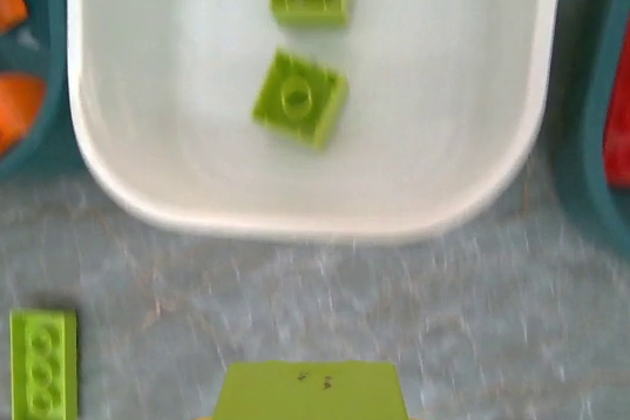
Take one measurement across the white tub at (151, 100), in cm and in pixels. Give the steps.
Physical size: about 15.9 cm
Edge pixels: (72, 119), (540, 119)
Size in pixels = 540 - 72 = 468 px
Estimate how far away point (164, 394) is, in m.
0.240
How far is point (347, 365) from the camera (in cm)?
8.7
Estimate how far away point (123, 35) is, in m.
0.182
